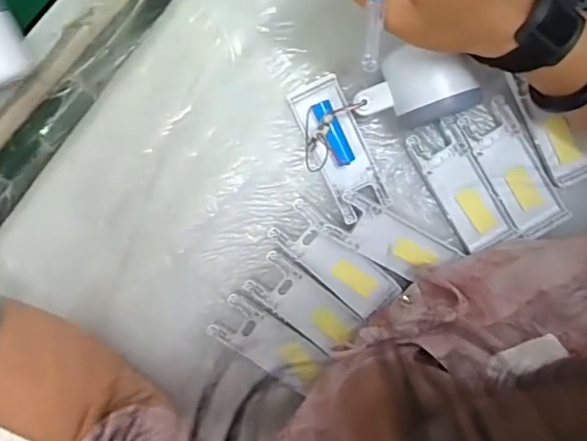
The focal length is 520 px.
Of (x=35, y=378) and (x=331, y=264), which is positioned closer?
(x=35, y=378)

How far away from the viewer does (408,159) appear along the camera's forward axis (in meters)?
0.39

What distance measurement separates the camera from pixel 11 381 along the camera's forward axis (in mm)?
341

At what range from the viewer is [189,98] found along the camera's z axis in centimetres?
39.4

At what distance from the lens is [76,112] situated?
40.7cm

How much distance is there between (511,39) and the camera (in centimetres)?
29.5

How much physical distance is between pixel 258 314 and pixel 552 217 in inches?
9.32

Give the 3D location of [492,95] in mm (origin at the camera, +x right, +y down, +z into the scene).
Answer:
(148, -93, 385)

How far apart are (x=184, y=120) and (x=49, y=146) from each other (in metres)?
0.11

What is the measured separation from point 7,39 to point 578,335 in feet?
1.37

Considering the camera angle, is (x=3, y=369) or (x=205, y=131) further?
(x=205, y=131)

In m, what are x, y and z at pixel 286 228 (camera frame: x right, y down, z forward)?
(-0.006, 0.006, 0.403)

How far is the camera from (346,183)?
0.40 meters

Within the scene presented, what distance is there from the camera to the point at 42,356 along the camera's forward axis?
1.178 ft

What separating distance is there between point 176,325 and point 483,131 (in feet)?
0.93

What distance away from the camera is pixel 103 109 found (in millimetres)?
397

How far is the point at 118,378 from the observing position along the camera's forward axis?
38.9 cm

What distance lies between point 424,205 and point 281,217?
0.359ft

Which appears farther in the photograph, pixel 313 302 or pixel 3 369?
pixel 313 302

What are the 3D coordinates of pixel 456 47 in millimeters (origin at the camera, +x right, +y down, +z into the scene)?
(94, -99, 298)

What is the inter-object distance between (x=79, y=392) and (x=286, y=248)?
0.18m
